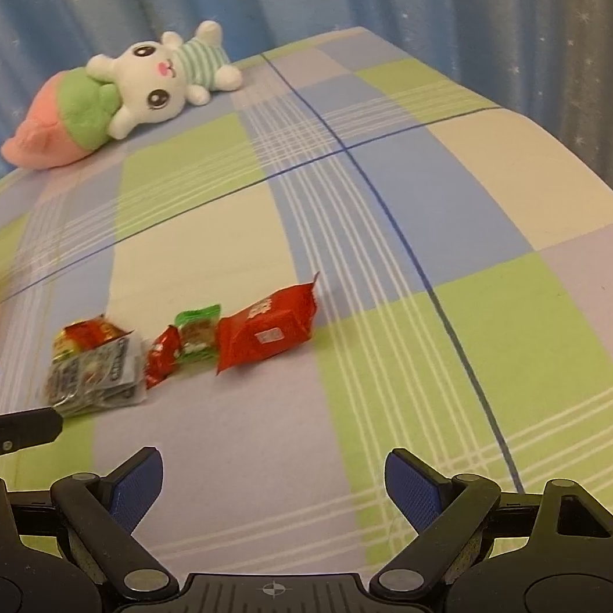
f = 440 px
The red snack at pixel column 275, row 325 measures 30 mm across.
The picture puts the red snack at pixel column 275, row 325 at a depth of 226 mm.
